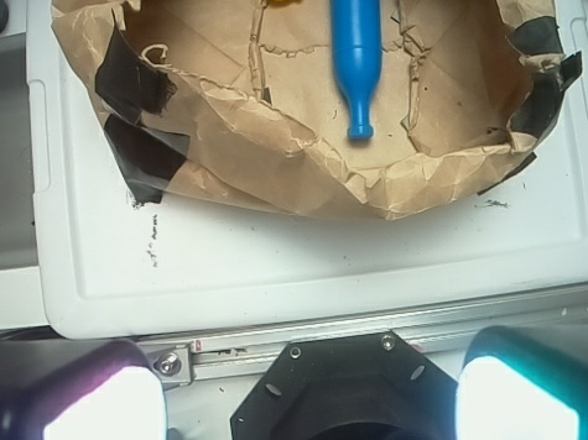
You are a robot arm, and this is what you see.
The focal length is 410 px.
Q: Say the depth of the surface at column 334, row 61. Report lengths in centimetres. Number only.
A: 28.0
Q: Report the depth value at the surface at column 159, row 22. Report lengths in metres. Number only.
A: 0.293
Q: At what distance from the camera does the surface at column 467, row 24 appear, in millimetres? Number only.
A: 280
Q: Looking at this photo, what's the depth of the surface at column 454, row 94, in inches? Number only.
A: 11.2
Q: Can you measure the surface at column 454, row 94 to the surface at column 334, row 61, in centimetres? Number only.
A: 8.8
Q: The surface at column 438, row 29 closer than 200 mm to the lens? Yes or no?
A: No.
